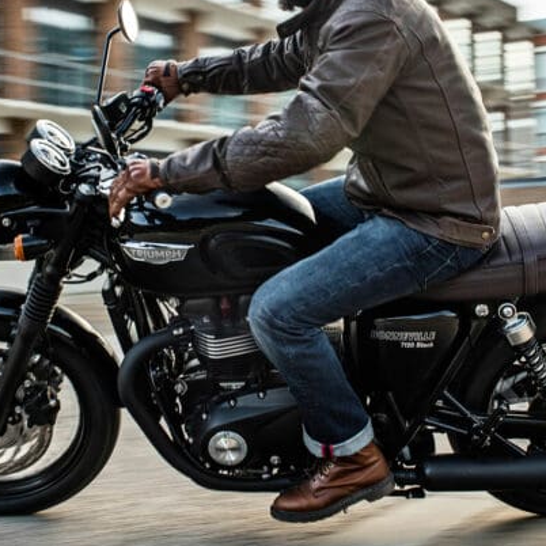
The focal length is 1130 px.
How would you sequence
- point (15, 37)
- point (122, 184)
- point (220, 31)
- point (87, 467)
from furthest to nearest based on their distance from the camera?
point (220, 31), point (15, 37), point (87, 467), point (122, 184)

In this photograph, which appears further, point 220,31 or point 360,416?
point 220,31

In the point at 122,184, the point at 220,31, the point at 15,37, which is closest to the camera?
the point at 122,184

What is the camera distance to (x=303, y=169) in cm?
331

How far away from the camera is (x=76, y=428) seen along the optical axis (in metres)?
4.05

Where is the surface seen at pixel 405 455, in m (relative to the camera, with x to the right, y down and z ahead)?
(0.43, 0.60, 3.72)

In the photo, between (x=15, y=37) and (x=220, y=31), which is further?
(x=220, y=31)

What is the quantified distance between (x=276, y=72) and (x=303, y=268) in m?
1.00

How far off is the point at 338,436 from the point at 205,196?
0.86m

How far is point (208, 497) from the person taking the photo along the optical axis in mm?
4374

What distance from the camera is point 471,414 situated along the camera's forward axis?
372 centimetres

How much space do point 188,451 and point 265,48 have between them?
152cm

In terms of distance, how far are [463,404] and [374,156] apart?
88 centimetres

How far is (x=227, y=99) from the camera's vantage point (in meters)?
30.4

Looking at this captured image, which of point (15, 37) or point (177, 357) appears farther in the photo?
point (15, 37)

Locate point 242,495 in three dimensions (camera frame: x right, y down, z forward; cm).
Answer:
(-12, 86, 442)

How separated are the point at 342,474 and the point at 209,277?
2.45 ft

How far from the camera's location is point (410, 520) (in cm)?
397

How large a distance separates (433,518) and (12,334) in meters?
1.60

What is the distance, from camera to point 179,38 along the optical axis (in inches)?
1156

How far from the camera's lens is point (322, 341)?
3528mm

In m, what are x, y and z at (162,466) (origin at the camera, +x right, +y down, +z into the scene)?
(-0.48, 0.84, 4.99)

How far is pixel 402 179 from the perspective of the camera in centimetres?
347
